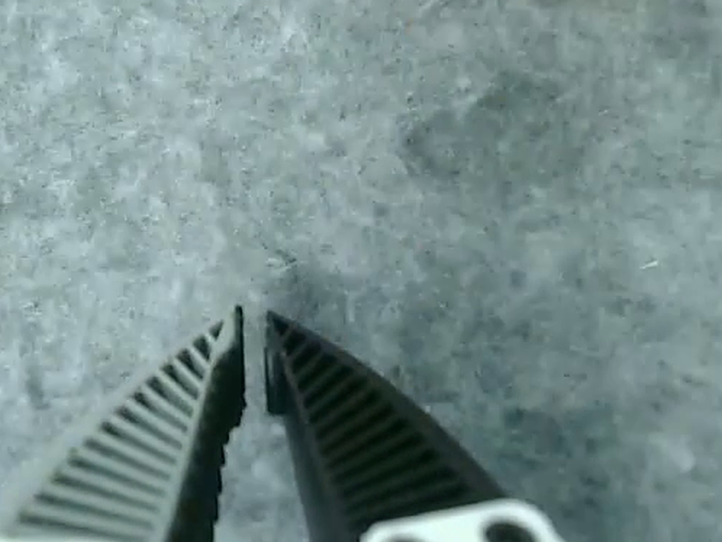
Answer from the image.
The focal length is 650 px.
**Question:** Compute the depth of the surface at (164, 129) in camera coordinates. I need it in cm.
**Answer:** Around 18.5 centimeters.

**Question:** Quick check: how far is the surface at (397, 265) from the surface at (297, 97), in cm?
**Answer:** Around 5.7 centimeters.

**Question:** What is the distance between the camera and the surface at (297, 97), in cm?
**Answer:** Around 18.8 centimeters.

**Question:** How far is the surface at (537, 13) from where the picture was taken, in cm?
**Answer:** Around 19.4 centimeters.

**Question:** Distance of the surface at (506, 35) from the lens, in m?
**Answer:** Around 0.192 meters.

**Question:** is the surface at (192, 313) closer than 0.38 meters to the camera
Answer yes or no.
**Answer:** Yes.

